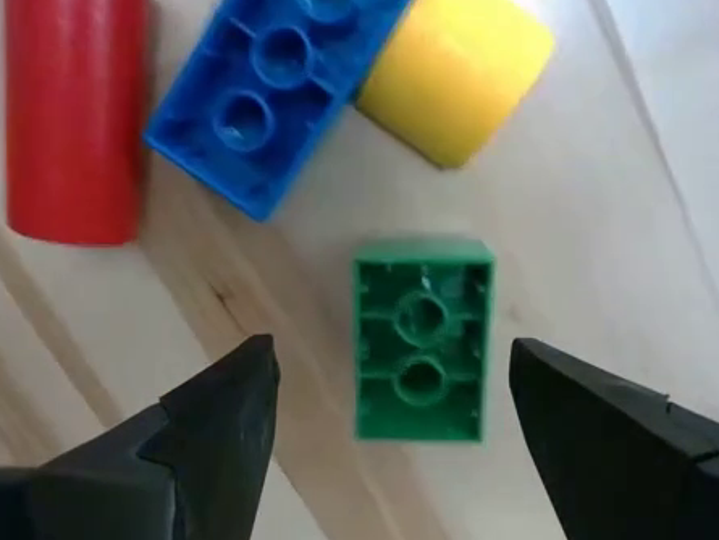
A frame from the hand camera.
On which side of the red cylinder @ column 70, row 105, left or right as the camera sees it, should a brace go so it doesn't tip when the gripper pulls it sideways? -> right
Shifting the blue brick @ column 286, row 86 which way, left or right in the camera view, would widen the horizontal gap between it and the yellow block @ column 454, row 55? -> left
Seen from the camera, to align the gripper with the red cylinder @ column 70, row 105, should I move the red cylinder @ column 70, row 105 right or left? -> right
If a caption for this image read 'the blue brick @ column 286, row 86 is on the right, the green two-stud brick @ column 424, row 362 is on the left', would the caption contain an error? -> yes
